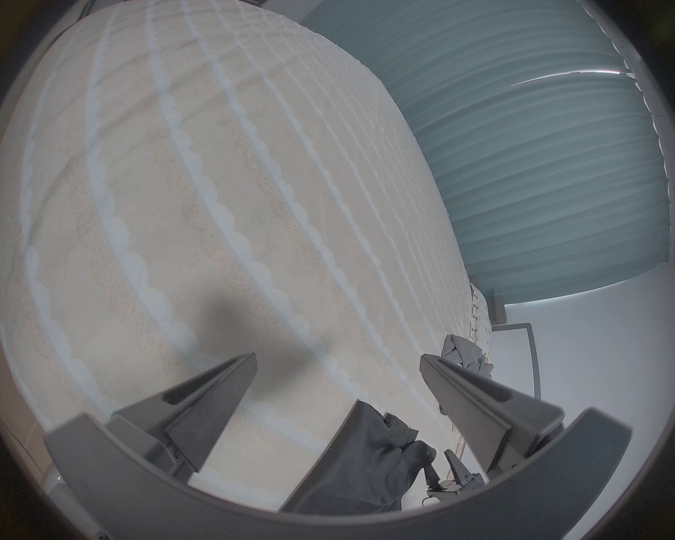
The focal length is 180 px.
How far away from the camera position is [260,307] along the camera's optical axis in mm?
144

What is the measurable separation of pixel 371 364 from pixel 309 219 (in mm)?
201

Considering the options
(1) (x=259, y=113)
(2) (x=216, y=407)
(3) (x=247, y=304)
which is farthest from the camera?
(1) (x=259, y=113)

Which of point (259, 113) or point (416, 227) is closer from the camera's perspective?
point (259, 113)

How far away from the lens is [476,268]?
1364 millimetres

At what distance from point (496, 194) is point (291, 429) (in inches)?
63.78

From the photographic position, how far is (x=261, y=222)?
157 millimetres

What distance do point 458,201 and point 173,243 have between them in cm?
158.1

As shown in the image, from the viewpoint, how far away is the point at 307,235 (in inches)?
7.56

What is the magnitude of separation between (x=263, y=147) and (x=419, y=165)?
784 millimetres

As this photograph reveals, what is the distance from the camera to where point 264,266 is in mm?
153

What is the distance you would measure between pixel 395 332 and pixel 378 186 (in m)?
0.271

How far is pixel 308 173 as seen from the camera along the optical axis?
0.688 ft

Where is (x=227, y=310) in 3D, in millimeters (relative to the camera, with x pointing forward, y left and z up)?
(125, 82, -30)

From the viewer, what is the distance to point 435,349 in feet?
1.368

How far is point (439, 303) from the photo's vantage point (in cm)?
49.2

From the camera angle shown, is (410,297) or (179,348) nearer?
(179,348)

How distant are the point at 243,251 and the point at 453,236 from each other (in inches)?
45.38

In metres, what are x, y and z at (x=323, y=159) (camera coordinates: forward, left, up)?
(0.234, 0.017, 0.156)

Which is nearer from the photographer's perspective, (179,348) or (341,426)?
(179,348)

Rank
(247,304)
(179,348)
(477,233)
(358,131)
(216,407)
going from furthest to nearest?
(477,233) → (358,131) → (247,304) → (179,348) → (216,407)

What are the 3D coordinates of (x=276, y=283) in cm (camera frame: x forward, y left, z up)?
(15.8, 5.3, -1.2)

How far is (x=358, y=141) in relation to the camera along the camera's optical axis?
0.320 metres
